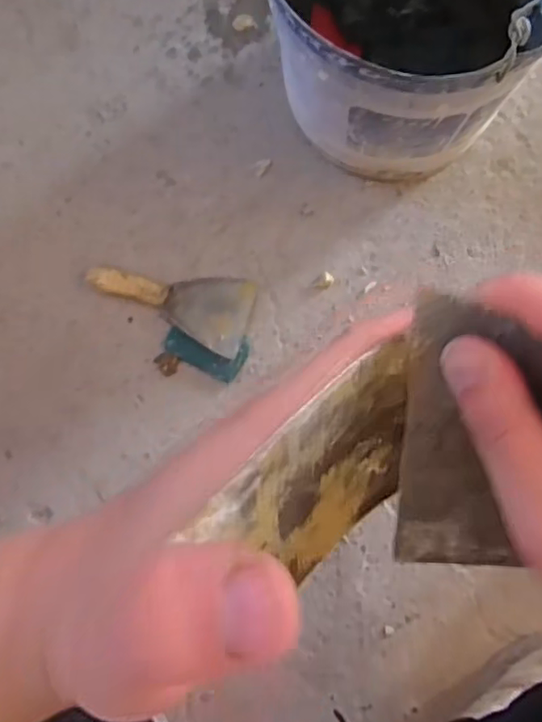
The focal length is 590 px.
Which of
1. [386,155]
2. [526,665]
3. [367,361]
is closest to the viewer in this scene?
[367,361]

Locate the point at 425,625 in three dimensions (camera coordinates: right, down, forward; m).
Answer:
(0.180, 0.285, 0.743)

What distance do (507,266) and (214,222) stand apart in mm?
366

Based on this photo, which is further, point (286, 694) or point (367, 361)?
point (286, 694)

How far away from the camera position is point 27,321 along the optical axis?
752 mm

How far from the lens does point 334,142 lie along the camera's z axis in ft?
1.981

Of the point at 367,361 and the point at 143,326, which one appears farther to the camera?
the point at 143,326

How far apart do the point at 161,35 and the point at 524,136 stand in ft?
1.616

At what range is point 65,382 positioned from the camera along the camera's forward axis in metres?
0.755

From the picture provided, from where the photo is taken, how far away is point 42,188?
0.736 meters

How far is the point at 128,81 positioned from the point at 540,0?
56.1 cm

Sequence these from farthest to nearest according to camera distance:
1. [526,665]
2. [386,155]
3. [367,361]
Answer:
1. [526,665]
2. [386,155]
3. [367,361]

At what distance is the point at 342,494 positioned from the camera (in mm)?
210

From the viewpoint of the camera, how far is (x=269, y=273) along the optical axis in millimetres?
729

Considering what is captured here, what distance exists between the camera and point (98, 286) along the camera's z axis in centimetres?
71.8

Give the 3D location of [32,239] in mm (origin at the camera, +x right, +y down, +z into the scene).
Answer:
(-294, -161, 742)

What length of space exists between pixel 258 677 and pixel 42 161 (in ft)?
2.168

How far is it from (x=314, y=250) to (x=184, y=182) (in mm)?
186

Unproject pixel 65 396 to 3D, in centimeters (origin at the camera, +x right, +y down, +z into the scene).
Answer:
(-24.3, 2.9, 75.7)

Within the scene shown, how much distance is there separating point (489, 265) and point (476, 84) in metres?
0.350

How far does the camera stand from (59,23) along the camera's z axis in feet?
2.370

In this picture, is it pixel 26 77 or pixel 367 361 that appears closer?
pixel 367 361

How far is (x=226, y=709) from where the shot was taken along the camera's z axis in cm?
76.6
